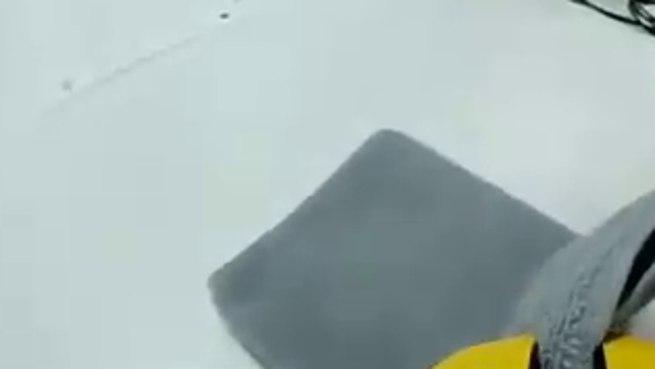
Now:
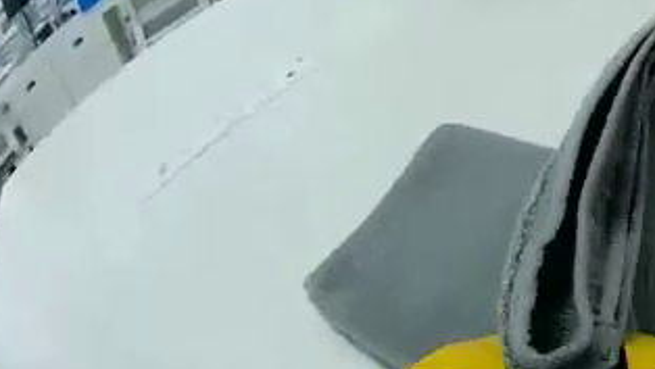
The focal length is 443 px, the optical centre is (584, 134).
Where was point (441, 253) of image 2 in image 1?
[368, 278]
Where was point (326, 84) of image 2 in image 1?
[263, 41]
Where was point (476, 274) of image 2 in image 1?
[406, 310]
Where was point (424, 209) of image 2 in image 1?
[353, 222]
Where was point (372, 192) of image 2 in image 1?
[295, 186]
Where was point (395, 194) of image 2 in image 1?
[322, 196]
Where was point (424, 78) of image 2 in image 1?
[369, 67]
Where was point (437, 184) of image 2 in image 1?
[369, 196]
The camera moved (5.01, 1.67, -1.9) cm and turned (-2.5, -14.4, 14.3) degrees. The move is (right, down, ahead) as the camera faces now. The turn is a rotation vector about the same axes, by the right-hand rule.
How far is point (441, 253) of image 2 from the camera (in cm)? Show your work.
In image 1: (368, 278)
Lens distortion: too large to triangulate
Depth by eye ≈ 26.6 cm
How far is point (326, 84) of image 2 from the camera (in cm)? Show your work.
In image 1: (263, 41)
Lens distortion: too large to triangulate
Depth by eye ≈ 42.7 cm
